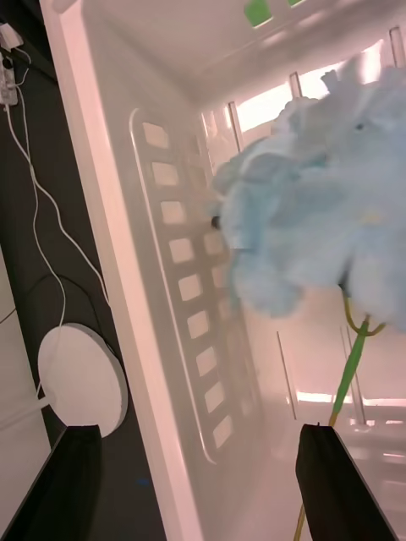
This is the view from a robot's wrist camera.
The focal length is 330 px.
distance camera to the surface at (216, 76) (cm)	24.6
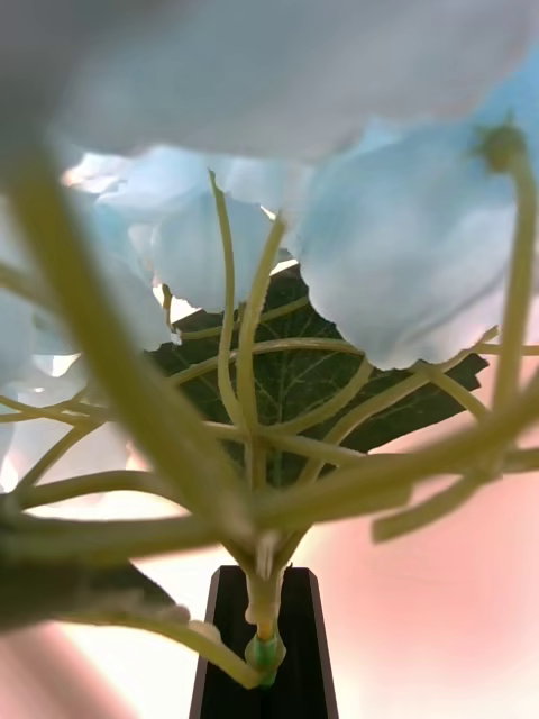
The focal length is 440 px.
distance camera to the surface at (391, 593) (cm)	21.6
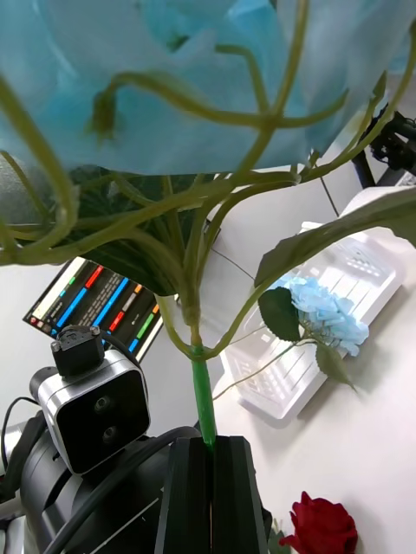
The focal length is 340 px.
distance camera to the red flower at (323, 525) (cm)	40.7
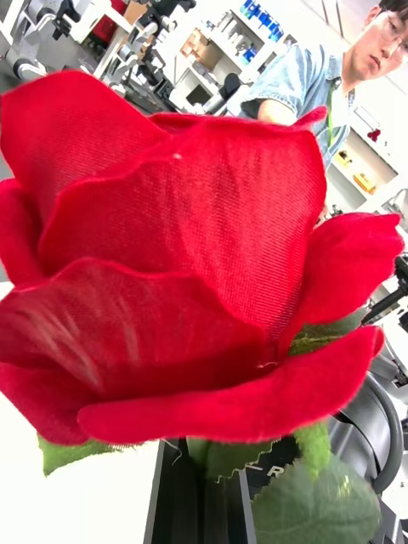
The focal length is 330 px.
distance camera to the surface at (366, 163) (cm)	375.7
